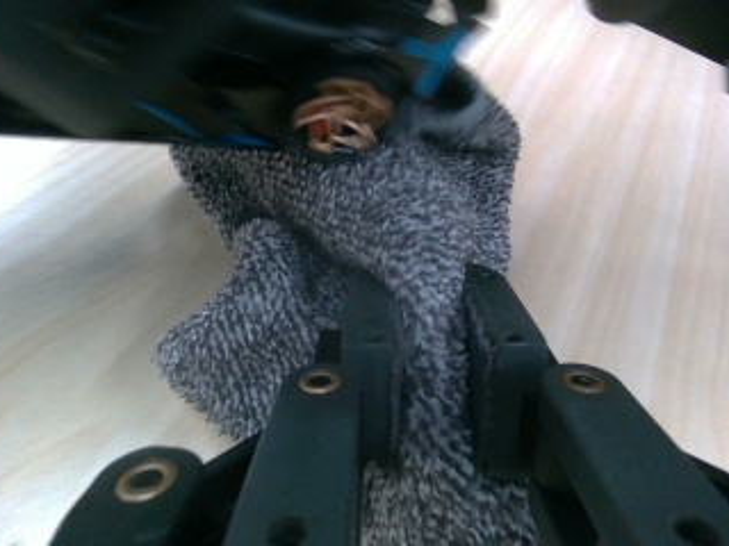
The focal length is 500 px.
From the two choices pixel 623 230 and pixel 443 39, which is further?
pixel 623 230

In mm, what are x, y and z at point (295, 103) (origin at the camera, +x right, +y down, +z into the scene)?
(-13, -32, 94)

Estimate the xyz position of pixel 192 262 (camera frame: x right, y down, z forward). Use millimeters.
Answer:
(-53, -3, 155)

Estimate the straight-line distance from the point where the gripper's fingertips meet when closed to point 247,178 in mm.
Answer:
53

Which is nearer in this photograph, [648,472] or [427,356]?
[648,472]

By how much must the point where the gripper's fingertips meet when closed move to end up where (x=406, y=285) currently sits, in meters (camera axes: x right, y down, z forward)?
(-0.005, -0.005, -0.022)

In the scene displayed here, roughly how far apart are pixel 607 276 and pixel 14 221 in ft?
0.672

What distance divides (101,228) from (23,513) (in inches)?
3.19

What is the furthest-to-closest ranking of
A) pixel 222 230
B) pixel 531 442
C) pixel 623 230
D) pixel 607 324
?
pixel 623 230 → pixel 607 324 → pixel 222 230 → pixel 531 442

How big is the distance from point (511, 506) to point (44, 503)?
10.1 centimetres

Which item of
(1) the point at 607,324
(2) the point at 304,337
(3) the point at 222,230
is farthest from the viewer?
(1) the point at 607,324

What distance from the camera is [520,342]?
0.074 m

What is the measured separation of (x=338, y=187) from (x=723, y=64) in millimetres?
375

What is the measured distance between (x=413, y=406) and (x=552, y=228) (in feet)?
0.459

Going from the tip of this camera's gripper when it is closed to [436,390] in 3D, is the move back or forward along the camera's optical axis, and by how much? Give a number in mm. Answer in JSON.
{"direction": "back", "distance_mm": 29}

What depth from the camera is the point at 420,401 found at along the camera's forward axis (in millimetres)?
84

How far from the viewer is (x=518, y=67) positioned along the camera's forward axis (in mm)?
269

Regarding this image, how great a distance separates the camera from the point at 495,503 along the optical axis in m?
0.079

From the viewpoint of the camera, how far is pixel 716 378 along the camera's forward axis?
0.173m

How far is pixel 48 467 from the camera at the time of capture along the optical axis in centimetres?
11.5

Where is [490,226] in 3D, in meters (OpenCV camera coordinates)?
(0.029, -0.011, 0.111)

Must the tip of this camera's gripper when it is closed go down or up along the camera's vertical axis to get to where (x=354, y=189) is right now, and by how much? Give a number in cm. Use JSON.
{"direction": "up", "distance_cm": 2.4}

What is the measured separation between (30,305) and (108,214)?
0.120 feet

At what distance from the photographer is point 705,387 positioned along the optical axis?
16.9 cm

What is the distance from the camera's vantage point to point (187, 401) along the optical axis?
0.389ft

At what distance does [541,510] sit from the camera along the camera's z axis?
0.235 feet
